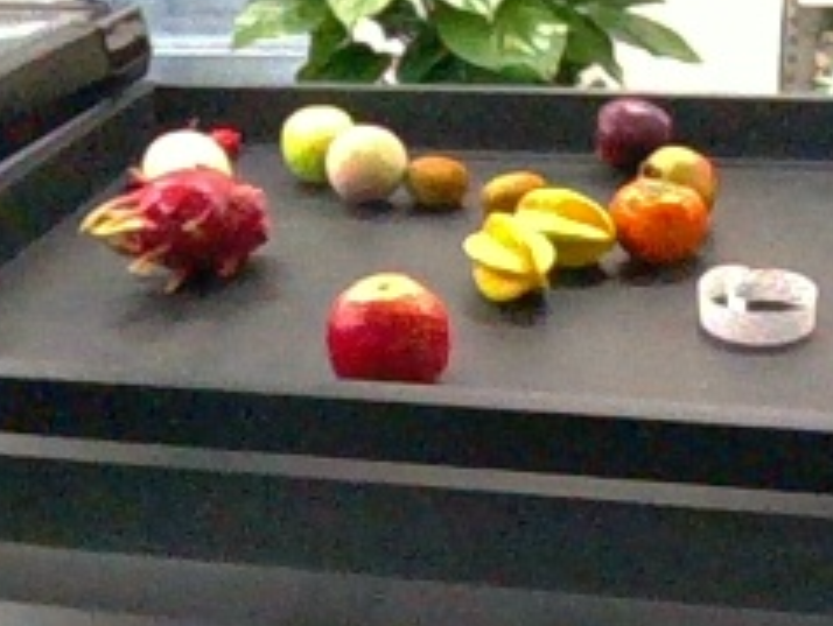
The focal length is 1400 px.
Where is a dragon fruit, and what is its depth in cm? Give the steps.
Location: (190, 222)
Edges: (96, 234), (267, 223)
Size in pixels = sqrt((267 - 96)^2 + (234 - 223)^2) = 171 px
Real size: about 15.2 cm
Depth = focal length * real size / size in pixels = 1400 * 15.2 / 171 = 124.4 cm
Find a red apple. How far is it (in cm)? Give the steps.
Location: (386, 319)
Edges: (327, 324), (449, 330)
Size in pixels = sqrt((449 - 327)^2 + (330 - 324)^2) = 122 px
Real size: about 9.4 cm
Depth = focal length * real size / size in pixels = 1400 * 9.4 / 122 = 107.9 cm
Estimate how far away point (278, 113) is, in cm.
163.0
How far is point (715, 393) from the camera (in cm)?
108.5
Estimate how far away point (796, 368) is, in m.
1.118
